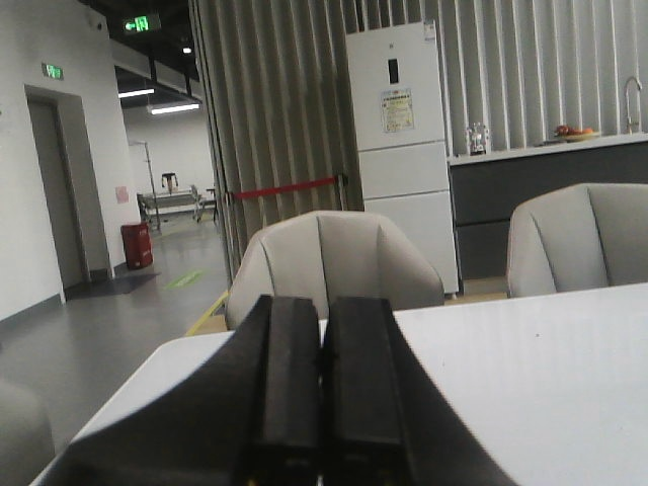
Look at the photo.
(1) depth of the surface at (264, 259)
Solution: Roughly 118.1 cm
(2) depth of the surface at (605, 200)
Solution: Roughly 110.7 cm
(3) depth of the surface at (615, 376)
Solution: Roughly 58.3 cm
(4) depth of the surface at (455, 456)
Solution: Roughly 6.9 cm
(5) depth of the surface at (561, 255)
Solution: Roughly 107.6 cm
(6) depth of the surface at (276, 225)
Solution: Roughly 125.0 cm
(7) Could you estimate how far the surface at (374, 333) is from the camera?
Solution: Roughly 9.9 cm
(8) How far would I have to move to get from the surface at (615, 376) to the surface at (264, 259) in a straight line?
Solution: Roughly 77.3 cm
